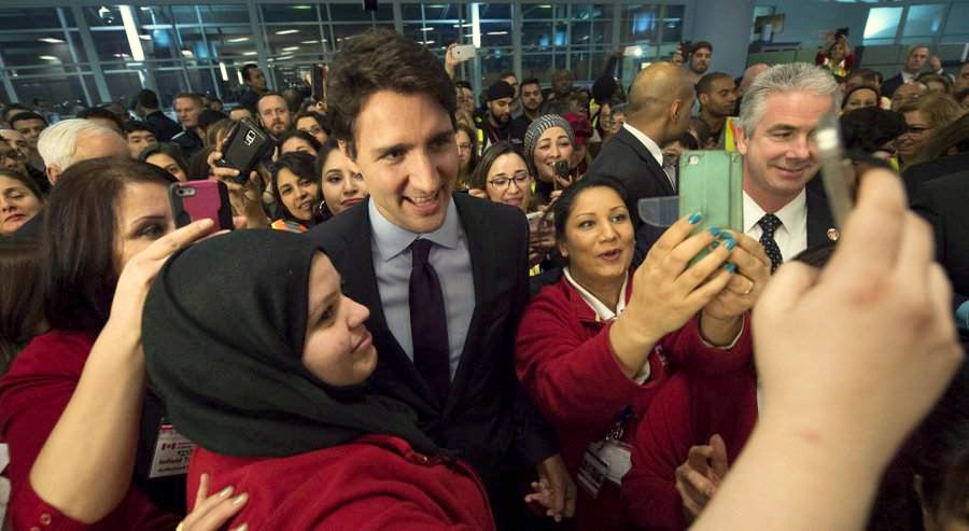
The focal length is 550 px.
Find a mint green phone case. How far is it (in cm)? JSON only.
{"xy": [713, 189], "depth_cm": 64.9}
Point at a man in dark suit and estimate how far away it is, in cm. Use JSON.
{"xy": [434, 267], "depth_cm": 96.9}
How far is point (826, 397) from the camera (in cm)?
37.3
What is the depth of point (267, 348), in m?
0.595
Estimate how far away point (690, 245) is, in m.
0.624
